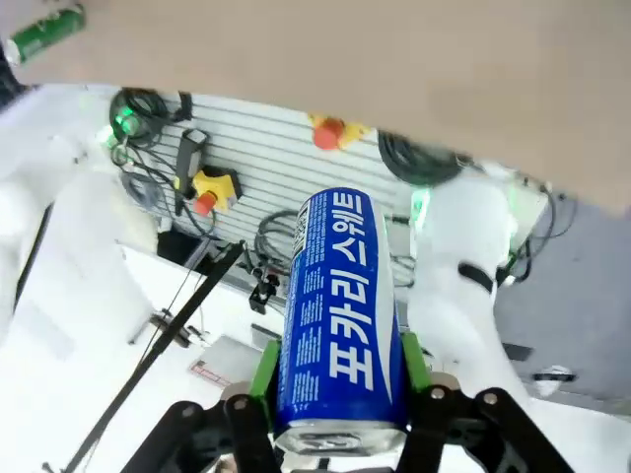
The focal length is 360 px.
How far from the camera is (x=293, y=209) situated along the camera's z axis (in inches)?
27.79

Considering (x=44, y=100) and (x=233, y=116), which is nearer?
(x=233, y=116)

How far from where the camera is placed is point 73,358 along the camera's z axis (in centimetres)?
178.5

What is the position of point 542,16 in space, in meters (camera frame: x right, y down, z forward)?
(0.189, -0.194, 0.214)

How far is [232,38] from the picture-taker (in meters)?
0.35

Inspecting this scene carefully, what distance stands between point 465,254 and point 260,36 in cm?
35.5

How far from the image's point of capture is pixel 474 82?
29.1cm

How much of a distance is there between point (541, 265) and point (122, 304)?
2.49 m

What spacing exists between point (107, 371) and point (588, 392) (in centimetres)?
352.9

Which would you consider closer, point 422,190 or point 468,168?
point 468,168

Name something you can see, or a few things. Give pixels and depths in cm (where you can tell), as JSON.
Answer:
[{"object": "blue can", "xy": [340, 314], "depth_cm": 11.2}, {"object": "green can", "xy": [44, 33]}]

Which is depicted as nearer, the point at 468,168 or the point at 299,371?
the point at 299,371

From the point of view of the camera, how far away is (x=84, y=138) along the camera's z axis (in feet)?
2.01

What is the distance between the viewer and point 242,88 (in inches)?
15.71

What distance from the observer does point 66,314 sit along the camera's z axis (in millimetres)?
1673

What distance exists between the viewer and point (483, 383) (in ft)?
1.06

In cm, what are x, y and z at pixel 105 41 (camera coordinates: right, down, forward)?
(-32.1, -30.4, 40.1)

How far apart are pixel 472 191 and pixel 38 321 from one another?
207.1 cm
